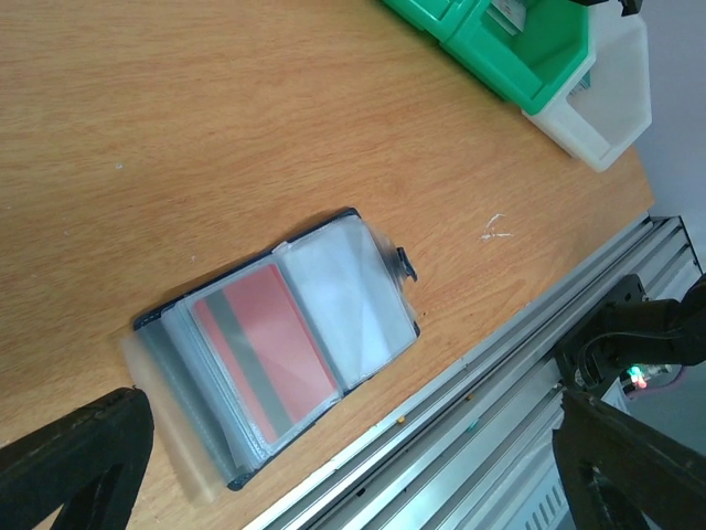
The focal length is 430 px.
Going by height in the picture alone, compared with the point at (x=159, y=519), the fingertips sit higher.
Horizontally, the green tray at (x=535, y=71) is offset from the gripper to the right.
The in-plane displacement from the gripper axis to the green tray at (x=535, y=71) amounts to 17.4 centimetres to the right and 5.7 centimetres up.
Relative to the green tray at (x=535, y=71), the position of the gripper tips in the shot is lower.
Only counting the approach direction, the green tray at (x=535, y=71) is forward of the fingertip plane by 38.9 centimetres.
